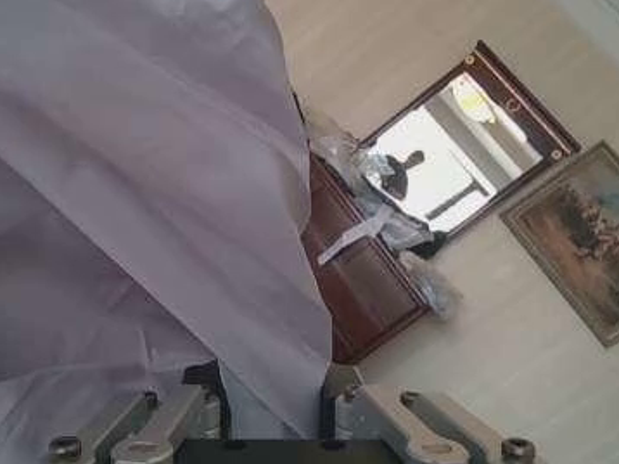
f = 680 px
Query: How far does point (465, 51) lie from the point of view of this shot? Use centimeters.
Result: 370.6 centimeters.
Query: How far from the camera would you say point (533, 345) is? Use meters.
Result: 3.493 meters.
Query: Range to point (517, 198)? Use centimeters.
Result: 356.0 centimeters.
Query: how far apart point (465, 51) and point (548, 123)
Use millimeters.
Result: 593 millimeters.
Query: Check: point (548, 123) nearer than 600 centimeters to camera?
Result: Yes.
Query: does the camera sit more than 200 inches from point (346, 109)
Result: No.
